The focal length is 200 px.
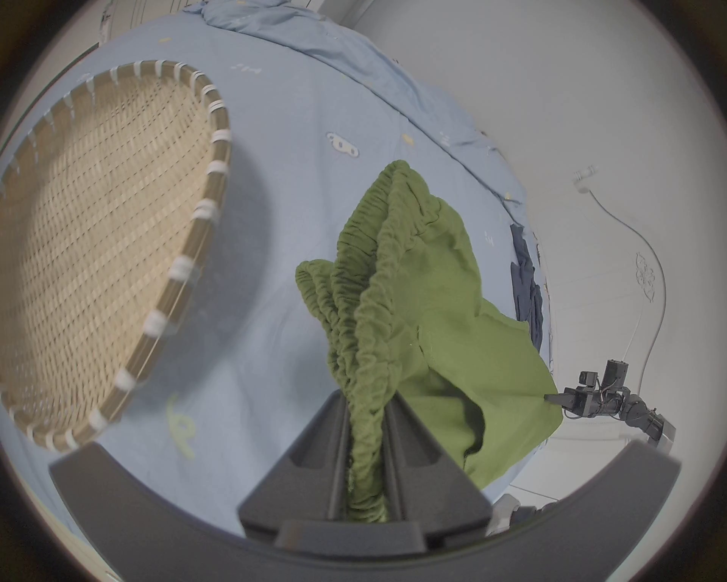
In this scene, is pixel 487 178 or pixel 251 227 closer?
pixel 251 227

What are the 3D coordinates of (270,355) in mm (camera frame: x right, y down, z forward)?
(-72, 50, 140)

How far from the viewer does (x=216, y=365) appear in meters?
0.117

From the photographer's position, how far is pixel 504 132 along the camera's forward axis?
1001 mm

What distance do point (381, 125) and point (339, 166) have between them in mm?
184

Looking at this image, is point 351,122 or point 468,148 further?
point 468,148

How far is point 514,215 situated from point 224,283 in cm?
93.1

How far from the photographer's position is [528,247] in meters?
0.744

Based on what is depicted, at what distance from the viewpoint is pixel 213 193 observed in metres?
0.073

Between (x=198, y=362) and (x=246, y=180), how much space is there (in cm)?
16.3

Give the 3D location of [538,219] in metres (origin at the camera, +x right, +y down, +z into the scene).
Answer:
(1.057, -0.433, 0.893)

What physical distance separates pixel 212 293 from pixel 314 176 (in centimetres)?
15.8

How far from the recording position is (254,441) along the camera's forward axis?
0.116m

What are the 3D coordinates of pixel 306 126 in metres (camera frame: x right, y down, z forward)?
(-0.075, -0.217, 0.205)

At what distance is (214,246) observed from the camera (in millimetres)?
131

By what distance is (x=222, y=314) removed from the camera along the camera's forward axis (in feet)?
0.416

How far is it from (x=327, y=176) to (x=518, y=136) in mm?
1774

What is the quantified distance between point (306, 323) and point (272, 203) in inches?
4.55

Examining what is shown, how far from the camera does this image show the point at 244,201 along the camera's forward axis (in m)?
0.150

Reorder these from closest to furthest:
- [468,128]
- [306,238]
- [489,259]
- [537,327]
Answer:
[306,238]
[489,259]
[468,128]
[537,327]

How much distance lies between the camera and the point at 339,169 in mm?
217

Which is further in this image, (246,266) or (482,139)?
(482,139)

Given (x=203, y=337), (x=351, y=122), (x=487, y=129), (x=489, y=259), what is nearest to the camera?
(x=203, y=337)
